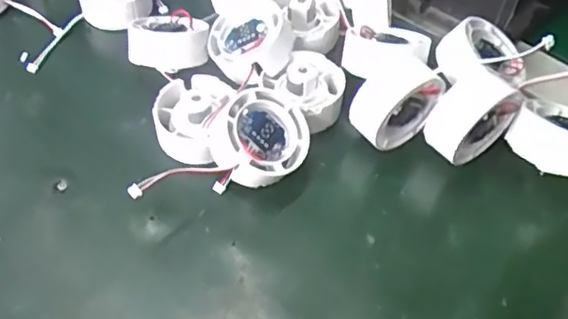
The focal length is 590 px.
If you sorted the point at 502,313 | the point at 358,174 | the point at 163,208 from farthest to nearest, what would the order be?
the point at 358,174, the point at 163,208, the point at 502,313

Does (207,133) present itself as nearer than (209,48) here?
Yes

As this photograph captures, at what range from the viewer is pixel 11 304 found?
0.31 metres

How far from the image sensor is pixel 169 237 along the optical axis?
0.33 metres

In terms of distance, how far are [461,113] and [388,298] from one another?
11.1cm

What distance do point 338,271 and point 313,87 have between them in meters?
0.12

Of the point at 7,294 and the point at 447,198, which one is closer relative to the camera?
the point at 7,294

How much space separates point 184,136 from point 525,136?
0.20 meters

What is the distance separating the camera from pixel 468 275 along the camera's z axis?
32.1 centimetres

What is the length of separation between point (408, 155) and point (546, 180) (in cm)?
8.1

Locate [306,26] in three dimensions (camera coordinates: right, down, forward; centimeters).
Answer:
(1.5, -9.3, 42.0)

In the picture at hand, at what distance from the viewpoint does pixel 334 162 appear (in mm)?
378

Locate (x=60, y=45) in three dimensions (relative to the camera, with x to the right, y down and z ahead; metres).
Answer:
(-0.168, -0.086, 0.433)

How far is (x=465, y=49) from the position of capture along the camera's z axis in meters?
0.37

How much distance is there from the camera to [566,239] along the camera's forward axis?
34.0cm

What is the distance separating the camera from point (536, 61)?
0.42m

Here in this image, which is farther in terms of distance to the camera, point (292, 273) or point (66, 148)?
point (66, 148)

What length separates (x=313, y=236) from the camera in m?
0.34

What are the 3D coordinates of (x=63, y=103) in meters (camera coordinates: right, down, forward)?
(-0.156, -0.040, 0.408)

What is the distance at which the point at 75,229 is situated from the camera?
0.34 metres

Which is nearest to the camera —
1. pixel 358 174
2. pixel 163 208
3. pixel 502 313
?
pixel 502 313

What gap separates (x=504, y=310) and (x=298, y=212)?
0.400ft

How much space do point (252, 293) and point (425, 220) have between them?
11.1cm
